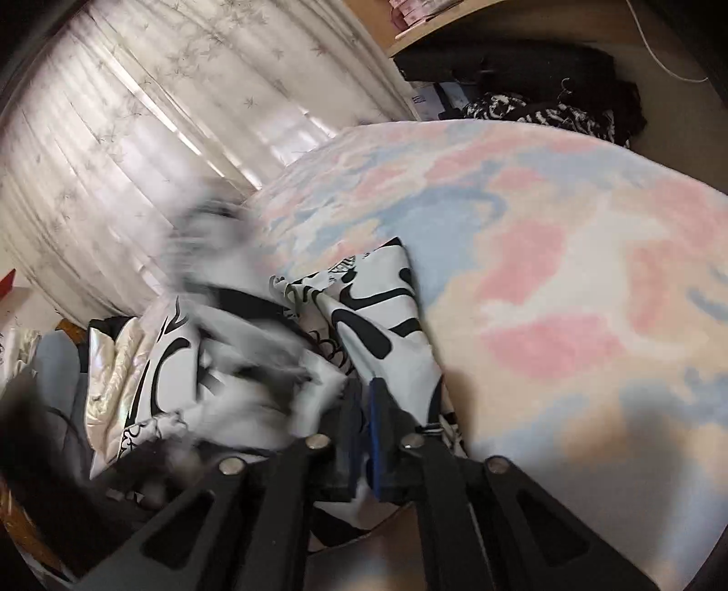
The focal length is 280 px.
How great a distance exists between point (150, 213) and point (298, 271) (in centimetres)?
128.1

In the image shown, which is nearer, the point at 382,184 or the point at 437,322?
the point at 437,322

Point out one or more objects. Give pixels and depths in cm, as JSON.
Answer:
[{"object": "bed cover", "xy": [568, 296], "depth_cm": 12.8}]

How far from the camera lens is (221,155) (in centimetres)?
101.8

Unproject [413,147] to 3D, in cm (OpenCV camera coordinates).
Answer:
(8.0, -27.7, 40.6)

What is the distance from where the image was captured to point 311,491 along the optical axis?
63 millimetres

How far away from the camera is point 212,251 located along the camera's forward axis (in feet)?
0.497

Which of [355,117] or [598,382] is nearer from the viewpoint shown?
[598,382]

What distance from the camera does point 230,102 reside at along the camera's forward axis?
87.2cm

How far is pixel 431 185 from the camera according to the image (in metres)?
0.295

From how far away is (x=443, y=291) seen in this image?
0.625ft

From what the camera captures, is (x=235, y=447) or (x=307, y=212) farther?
(x=307, y=212)

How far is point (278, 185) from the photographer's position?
0.876 metres

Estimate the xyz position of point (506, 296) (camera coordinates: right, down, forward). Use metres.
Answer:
(0.087, -0.010, 0.157)

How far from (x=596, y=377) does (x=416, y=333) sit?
0.104 m

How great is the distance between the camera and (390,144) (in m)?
0.484

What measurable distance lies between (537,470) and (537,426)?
0.069 feet

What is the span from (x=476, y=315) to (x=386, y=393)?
8.9cm
